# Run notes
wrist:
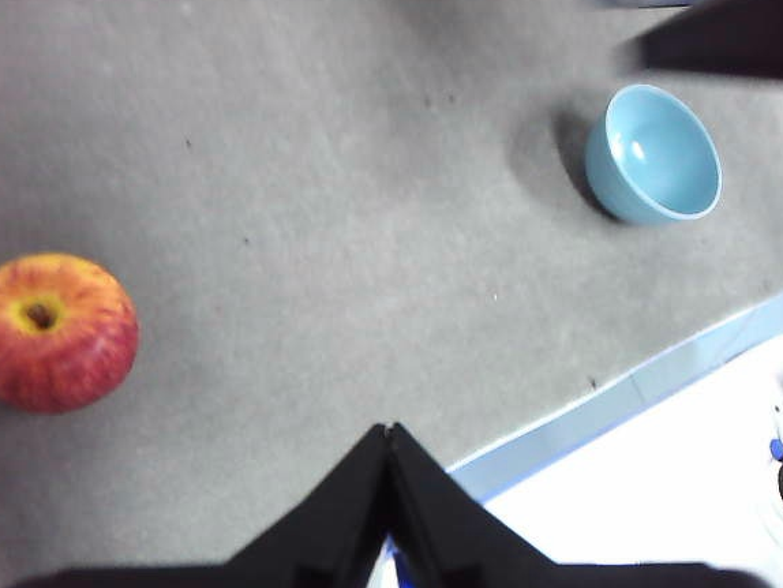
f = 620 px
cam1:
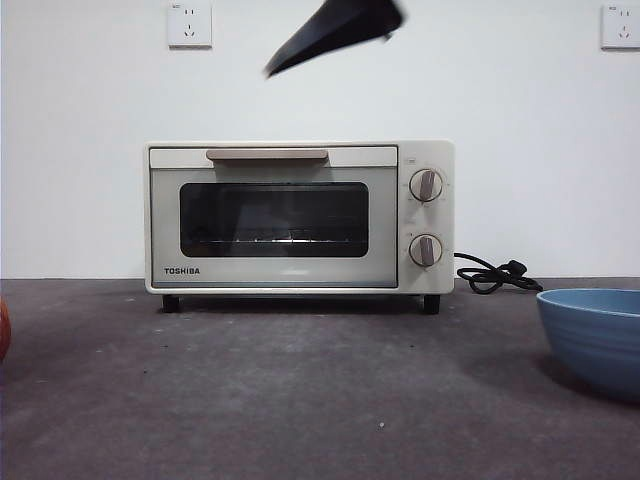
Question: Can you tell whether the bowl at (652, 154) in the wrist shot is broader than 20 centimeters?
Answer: no

